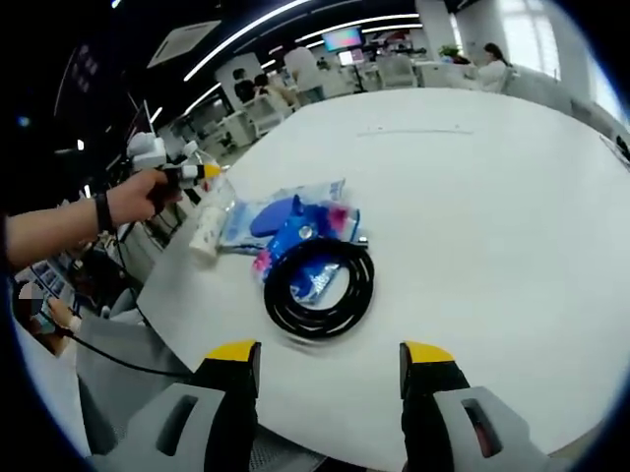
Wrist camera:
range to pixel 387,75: 215 cm
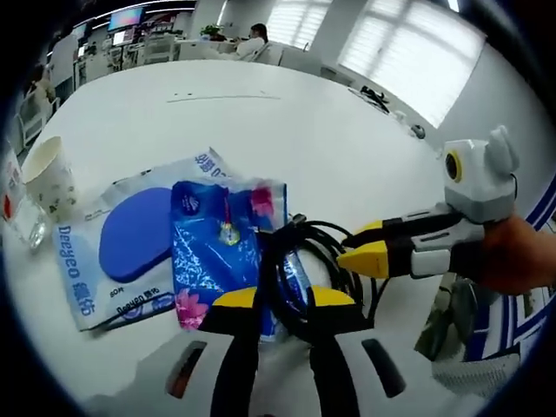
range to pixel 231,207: 15 cm
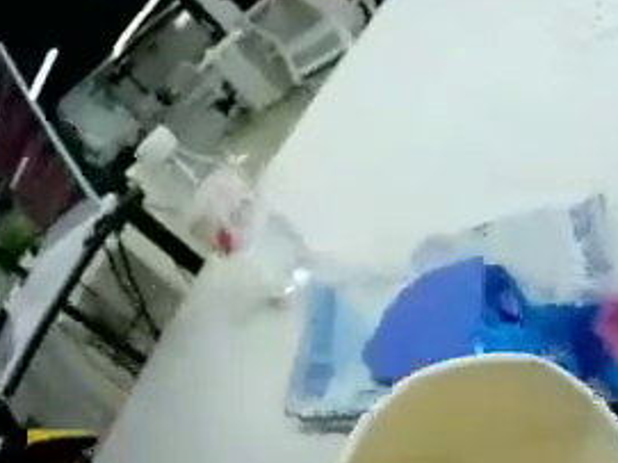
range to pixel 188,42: 495 cm
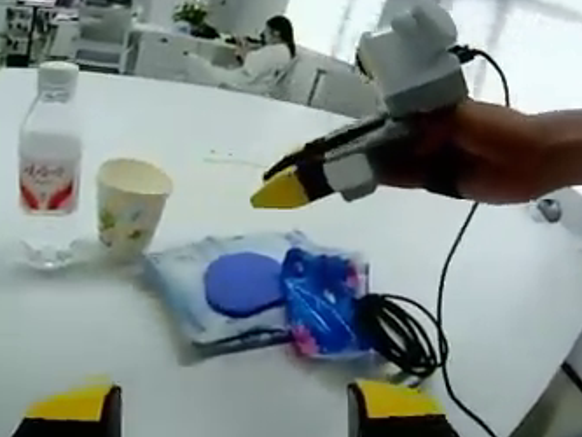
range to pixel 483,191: 25 cm
